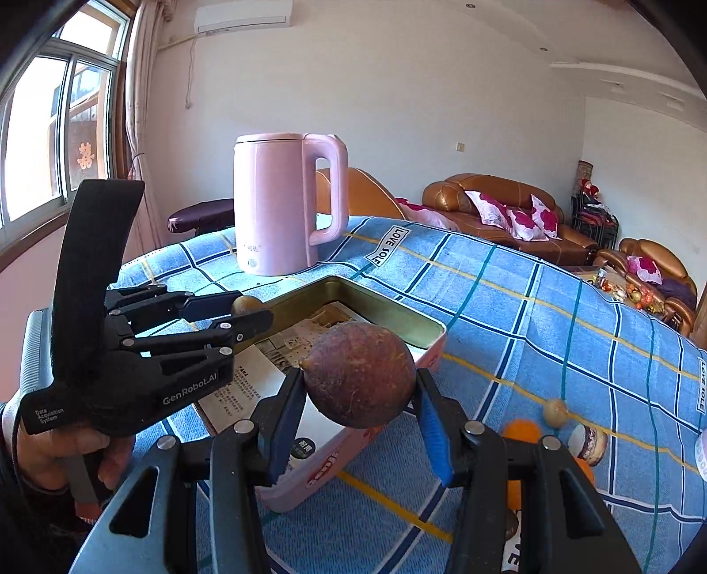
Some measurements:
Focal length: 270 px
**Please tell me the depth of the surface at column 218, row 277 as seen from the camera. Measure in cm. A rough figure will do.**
38 cm

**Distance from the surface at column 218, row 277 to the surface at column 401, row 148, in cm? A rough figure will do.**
230 cm

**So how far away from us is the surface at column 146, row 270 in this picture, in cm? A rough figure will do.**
35 cm

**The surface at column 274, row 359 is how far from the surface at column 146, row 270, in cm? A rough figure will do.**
31 cm

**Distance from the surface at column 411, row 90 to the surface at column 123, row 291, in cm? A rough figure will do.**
263 cm

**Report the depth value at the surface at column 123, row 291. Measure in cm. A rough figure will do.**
14 cm

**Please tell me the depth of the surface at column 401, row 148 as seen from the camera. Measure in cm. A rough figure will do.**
213 cm

